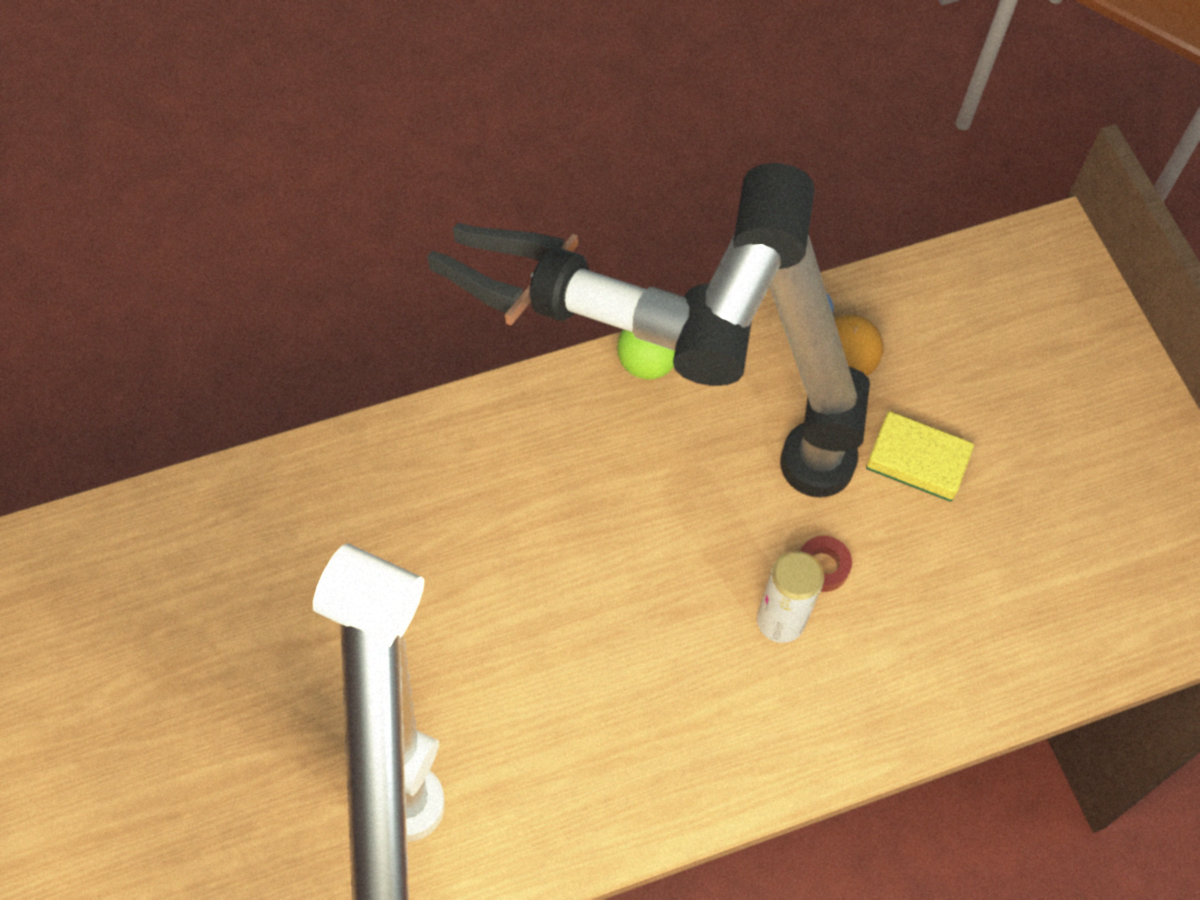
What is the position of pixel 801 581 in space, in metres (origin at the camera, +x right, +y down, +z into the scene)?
(0.202, 0.132, 1.704)

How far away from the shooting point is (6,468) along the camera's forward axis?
282.6 centimetres

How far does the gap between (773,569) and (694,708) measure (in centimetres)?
18.2

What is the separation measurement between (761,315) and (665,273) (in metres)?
1.06

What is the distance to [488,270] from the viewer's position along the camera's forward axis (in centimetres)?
303.4

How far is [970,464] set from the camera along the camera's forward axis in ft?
6.30

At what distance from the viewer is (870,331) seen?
1.92 m

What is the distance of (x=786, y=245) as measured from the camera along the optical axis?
1477 mm

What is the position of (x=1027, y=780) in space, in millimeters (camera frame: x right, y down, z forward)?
(668, 517, 2657)

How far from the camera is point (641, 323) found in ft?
5.02

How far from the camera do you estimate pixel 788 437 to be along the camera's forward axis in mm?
1889

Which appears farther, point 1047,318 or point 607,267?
point 607,267

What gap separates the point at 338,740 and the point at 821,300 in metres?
0.67

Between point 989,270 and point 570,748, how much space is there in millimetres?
775

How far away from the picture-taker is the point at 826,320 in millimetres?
1620

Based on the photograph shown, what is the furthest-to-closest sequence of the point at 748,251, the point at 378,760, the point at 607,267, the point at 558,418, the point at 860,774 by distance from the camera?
the point at 607,267
the point at 558,418
the point at 860,774
the point at 748,251
the point at 378,760
